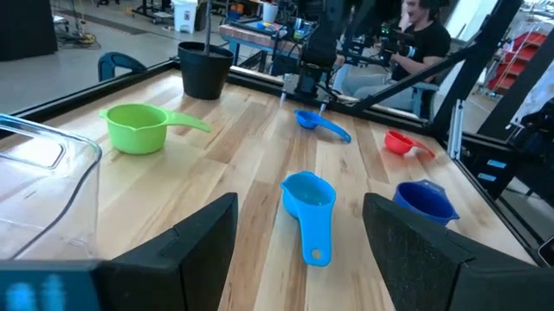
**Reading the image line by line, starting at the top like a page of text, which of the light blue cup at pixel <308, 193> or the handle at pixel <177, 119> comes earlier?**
The handle

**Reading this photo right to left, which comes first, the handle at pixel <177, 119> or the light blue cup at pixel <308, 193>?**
The light blue cup

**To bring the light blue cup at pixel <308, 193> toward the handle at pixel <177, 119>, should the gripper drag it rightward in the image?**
No

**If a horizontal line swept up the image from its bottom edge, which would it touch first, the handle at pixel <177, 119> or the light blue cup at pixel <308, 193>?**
The light blue cup

